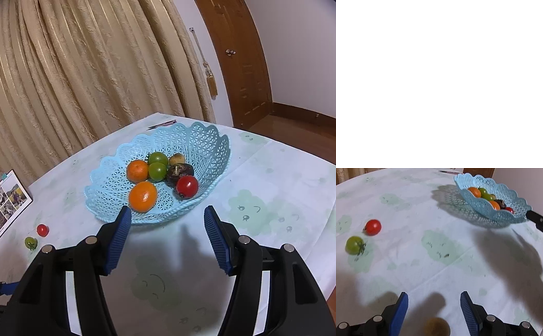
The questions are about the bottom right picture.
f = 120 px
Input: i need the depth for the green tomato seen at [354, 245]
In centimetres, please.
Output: 14.5 centimetres
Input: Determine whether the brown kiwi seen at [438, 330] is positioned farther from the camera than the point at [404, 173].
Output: no
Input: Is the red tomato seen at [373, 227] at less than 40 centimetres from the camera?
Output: yes
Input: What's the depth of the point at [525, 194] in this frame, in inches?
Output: 69.1 inches
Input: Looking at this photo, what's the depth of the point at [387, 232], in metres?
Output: 0.194 metres
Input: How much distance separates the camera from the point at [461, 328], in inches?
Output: 4.7 inches
